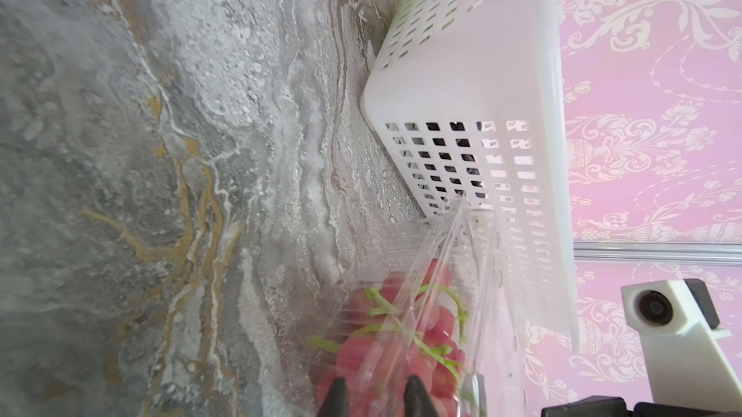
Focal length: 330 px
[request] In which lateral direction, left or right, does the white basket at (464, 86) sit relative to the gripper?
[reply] Right
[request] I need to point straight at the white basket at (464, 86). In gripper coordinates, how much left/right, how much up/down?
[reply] 38 mm right; 68 mm up
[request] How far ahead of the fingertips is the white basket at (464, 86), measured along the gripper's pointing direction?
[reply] 87 mm
